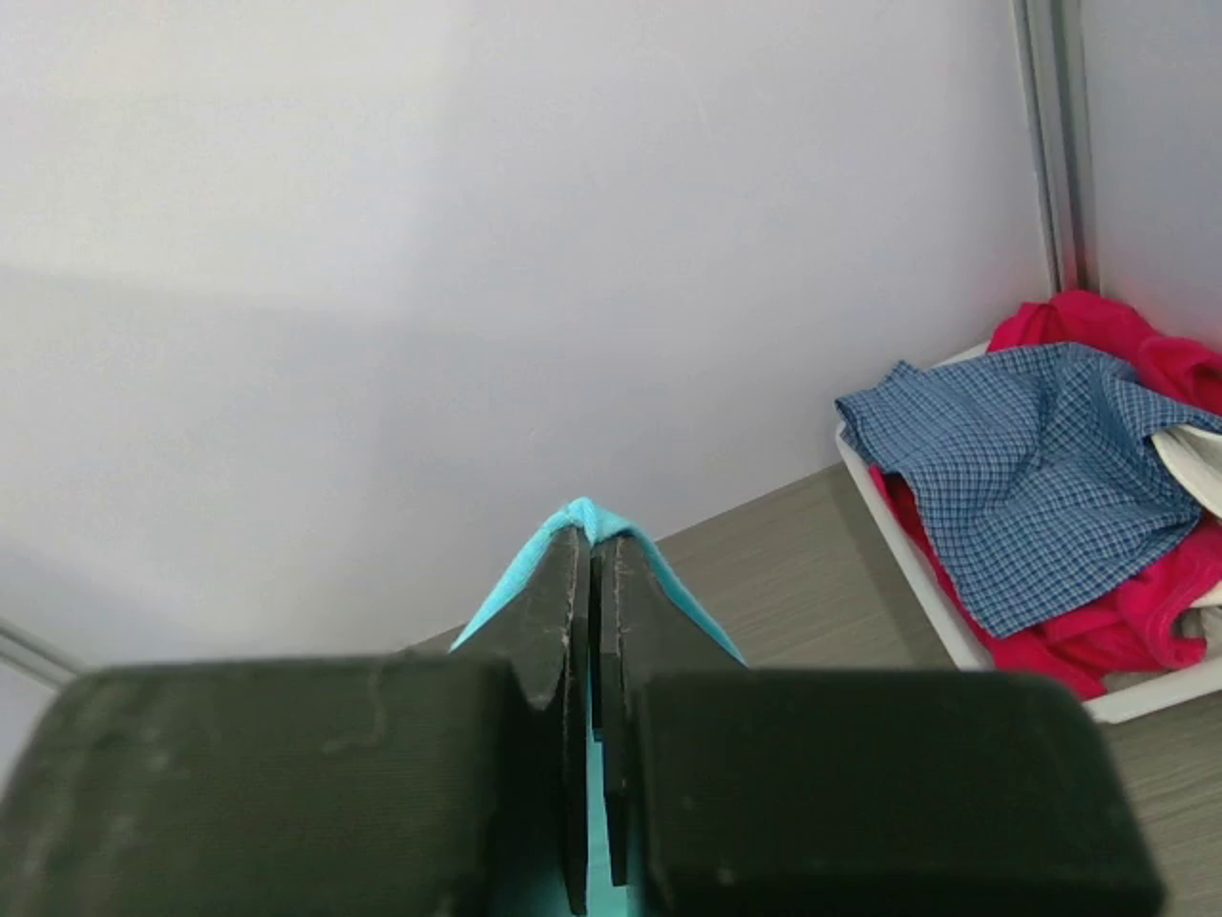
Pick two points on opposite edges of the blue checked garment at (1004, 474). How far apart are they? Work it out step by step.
Actual size ≈ 18.0 cm
Endpoints: (927, 530), (1135, 381)
Apparent size = sqrt((1135 - 927)^2 + (530 - 381)^2) = 256 px
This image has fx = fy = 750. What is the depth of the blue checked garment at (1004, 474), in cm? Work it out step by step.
Distance = focal length * actual size / apparent size = 750 * 18.0 / 256 = 52.7 cm
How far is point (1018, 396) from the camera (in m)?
0.623
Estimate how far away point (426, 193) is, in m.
0.596
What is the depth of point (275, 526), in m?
0.802
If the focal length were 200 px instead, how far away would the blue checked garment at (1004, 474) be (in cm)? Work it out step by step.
Distance = focal length * actual size / apparent size = 200 * 18.0 / 256 = 14.1 cm
